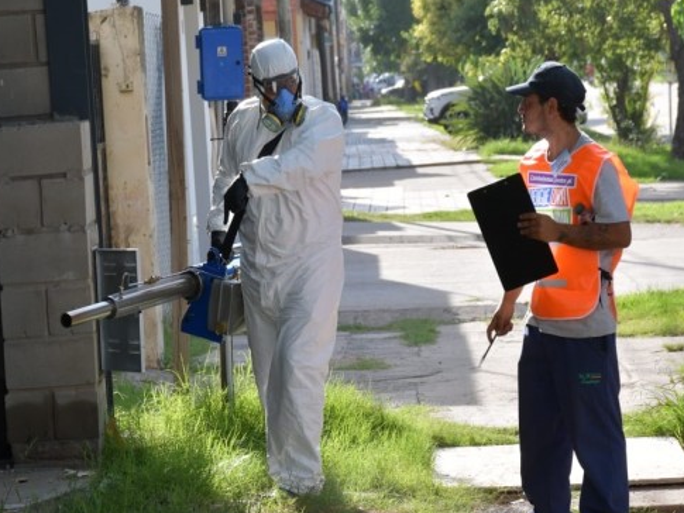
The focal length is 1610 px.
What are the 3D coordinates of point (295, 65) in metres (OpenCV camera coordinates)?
(-0.19, -0.80, 6.70)

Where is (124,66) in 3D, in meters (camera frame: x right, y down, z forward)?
(-1.34, -1.17, 9.92)

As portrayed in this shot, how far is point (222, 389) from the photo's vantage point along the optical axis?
791 cm

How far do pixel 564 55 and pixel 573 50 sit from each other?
37 cm

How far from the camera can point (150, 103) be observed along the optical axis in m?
10.9

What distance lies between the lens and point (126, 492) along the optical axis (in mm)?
6080

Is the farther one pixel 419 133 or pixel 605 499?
pixel 419 133

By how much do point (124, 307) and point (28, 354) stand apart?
2.98 ft

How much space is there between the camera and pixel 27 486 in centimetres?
634

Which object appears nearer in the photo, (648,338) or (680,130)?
(648,338)

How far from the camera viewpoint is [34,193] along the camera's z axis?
676 centimetres

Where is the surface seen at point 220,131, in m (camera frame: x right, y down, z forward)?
(-0.83, -0.86, 11.08)

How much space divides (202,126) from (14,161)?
890cm

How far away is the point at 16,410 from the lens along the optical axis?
679 centimetres

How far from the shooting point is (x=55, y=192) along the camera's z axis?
266 inches

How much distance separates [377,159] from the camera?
32.4m

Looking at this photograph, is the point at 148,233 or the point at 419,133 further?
the point at 419,133

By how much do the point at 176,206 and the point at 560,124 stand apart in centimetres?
429

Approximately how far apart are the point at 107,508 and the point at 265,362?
1194 millimetres

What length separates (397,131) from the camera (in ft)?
154

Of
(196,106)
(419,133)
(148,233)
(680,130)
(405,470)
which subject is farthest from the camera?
(419,133)

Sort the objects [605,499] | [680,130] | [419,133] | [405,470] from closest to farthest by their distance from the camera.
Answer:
[605,499], [405,470], [680,130], [419,133]

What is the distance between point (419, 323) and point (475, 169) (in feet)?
51.6
